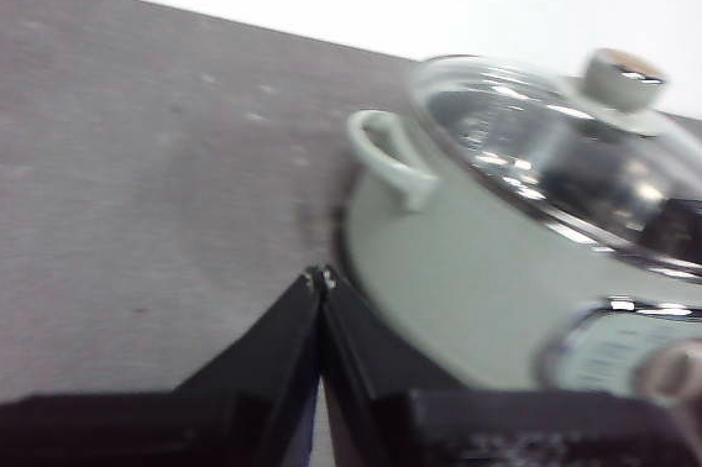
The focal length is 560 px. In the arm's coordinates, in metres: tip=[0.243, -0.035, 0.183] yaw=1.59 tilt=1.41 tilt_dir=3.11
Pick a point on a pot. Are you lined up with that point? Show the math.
Pot: pixel (525, 220)
Spot straight below the gripper: below the picture
Error right in the picture ≈ 0.117 m
Error up in the picture ≈ 0.127 m
Picture right, in the arm's axes = (cos(yaw), sin(yaw)) = (cos(1.59), sin(1.59)) = (-0.019, 1.000)
Picture up, in the arm's axes = (-sin(yaw), cos(yaw)) = (-1.000, -0.019)
Move = error right * picture right + error up * picture up = 0.117 * (-0.019, 1.000) + 0.127 * (-1.000, -0.019) = (-0.129, 0.115) m
Goal = tip + move = (0.243, -0.035) + (-0.129, 0.115) = (0.114, 0.080) m
Length of the move = sqrt((-0.129)^2 + 0.115^2) = 0.173 m
Lined up (within 0.02 m)? 0.173 >= 0.02, so no
